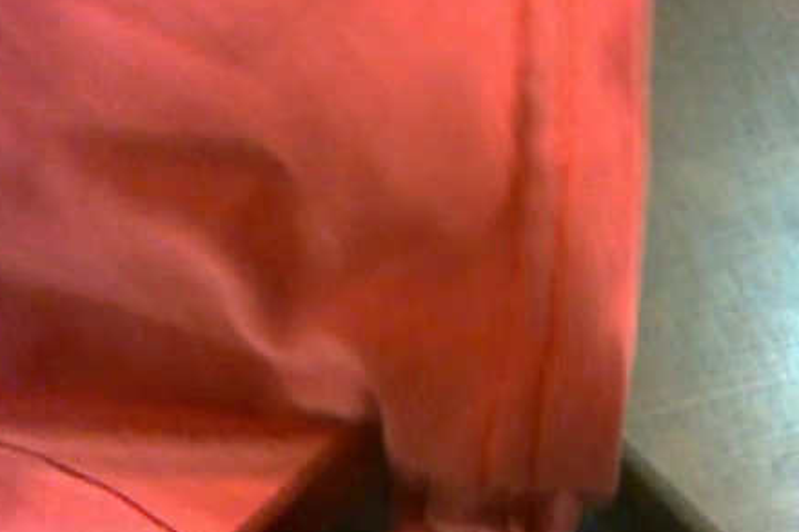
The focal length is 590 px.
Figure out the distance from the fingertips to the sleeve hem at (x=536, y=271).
3.3 centimeters.

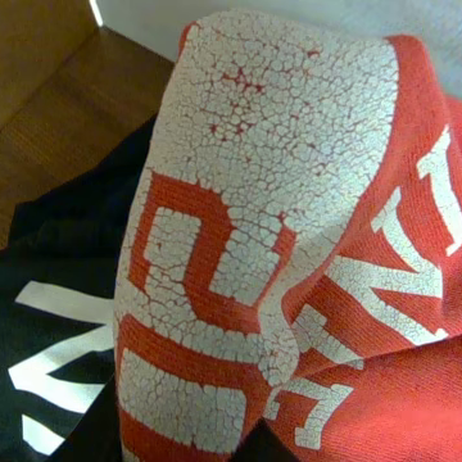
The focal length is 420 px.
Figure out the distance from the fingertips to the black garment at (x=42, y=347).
13.9 centimeters.

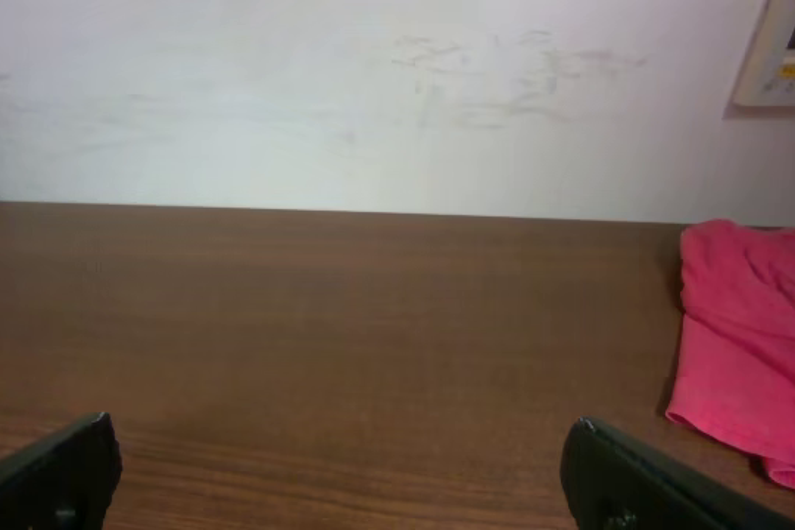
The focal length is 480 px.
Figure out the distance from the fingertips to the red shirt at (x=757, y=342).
43.2 centimeters.

